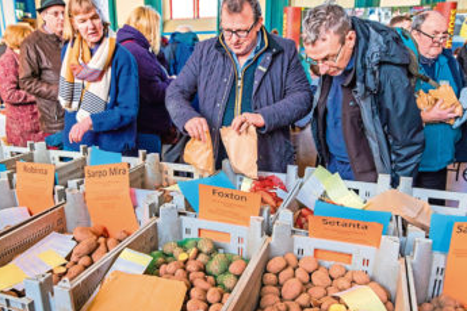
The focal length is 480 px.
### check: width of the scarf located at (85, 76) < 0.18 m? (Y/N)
N

